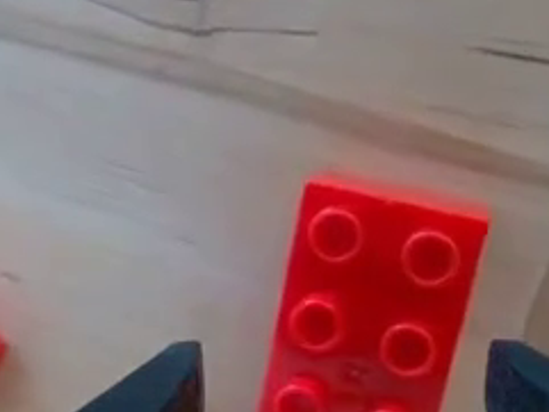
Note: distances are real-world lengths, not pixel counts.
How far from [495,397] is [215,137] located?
0.076m

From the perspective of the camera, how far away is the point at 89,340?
0.163 m

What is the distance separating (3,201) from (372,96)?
0.084 meters

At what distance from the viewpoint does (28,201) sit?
0.531 feet

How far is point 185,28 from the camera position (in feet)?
0.482

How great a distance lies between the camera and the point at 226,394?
0.157 meters

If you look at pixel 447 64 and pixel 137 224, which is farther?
pixel 137 224

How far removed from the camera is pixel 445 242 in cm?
12.0

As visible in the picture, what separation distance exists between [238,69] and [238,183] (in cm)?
2.2

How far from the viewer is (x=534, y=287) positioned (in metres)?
0.137

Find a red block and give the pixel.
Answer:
(365, 358)

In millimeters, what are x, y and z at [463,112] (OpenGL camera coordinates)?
(35, 17, -136)

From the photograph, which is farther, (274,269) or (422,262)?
(274,269)

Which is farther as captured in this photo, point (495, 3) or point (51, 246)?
point (51, 246)

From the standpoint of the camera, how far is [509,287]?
139mm

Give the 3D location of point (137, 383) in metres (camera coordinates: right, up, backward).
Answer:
(-0.016, -0.021, -0.088)

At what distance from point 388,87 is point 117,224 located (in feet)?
0.207

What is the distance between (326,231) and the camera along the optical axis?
0.126m
